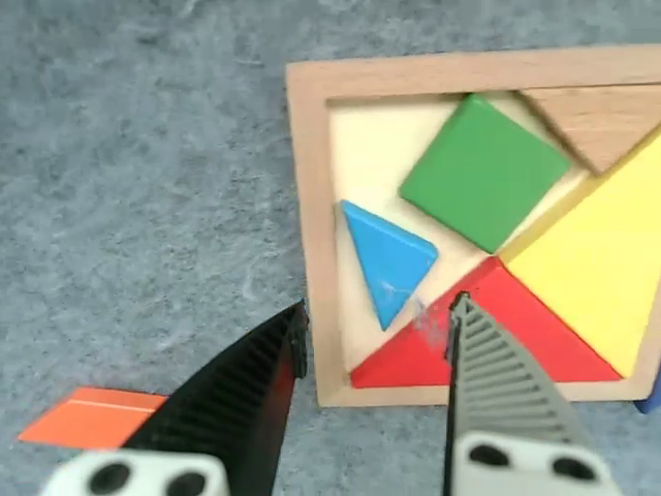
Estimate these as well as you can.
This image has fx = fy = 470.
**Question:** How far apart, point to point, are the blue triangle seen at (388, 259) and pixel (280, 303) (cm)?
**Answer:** The distance is about 4.3 centimetres.

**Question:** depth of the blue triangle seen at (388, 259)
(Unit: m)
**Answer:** The camera is 0.146 metres from the blue triangle seen at (388, 259).

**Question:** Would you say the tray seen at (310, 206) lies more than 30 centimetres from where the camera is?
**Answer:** No

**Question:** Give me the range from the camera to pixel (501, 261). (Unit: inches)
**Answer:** It's about 5.8 inches away.

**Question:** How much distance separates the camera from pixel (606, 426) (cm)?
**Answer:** It's roughly 18.4 centimetres from the lens.

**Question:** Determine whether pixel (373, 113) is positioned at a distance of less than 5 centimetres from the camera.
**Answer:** No

